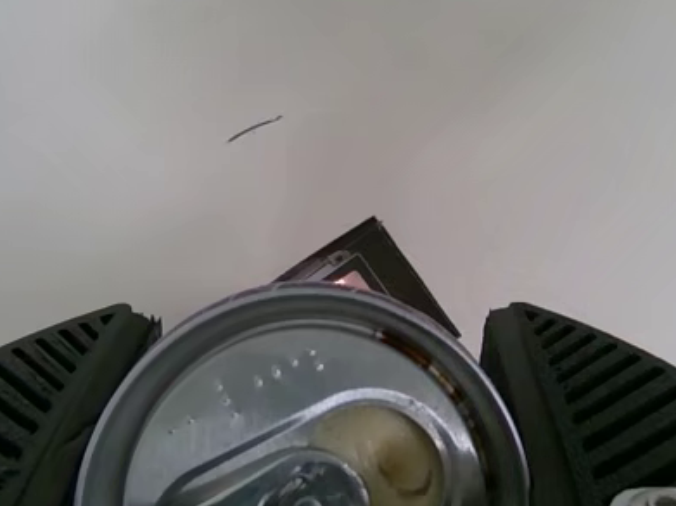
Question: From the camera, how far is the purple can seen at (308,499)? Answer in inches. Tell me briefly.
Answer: The distance between the lens and the purple can seen at (308,499) is 3.5 in.

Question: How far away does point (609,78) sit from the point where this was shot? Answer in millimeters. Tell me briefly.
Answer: The depth of point (609,78) is 280 mm.

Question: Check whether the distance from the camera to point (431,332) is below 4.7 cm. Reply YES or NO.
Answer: NO

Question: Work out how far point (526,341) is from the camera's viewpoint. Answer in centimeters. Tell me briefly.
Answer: Point (526,341) has a depth from the camera of 11.1 cm.

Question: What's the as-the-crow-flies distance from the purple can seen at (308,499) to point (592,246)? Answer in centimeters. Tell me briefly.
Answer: Taking depth into account, the purple can seen at (308,499) and point (592,246) are 21.4 cm apart.

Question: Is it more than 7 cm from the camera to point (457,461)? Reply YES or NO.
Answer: YES

